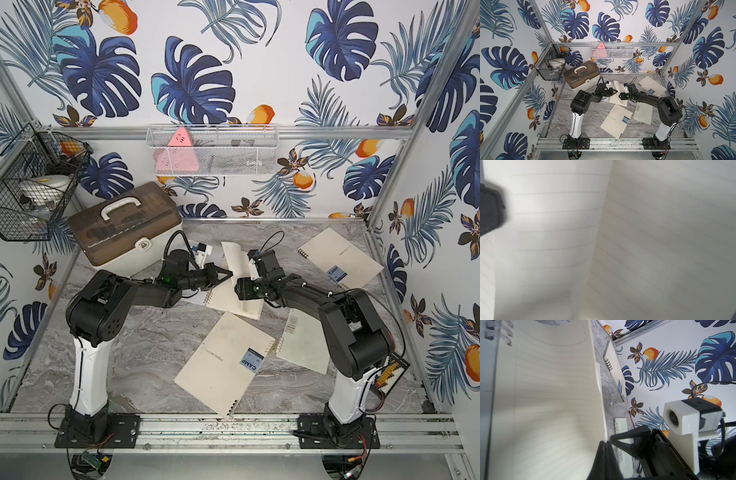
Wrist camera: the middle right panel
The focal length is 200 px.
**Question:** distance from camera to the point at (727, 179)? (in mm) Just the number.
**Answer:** 149

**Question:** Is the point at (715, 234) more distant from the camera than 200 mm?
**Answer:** No.

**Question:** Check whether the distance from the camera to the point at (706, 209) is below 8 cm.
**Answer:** No.

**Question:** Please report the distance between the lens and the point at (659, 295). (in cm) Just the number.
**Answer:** 14.8

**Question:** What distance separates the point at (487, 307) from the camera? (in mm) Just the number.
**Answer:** 156

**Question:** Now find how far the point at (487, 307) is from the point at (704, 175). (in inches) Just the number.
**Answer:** 7.5

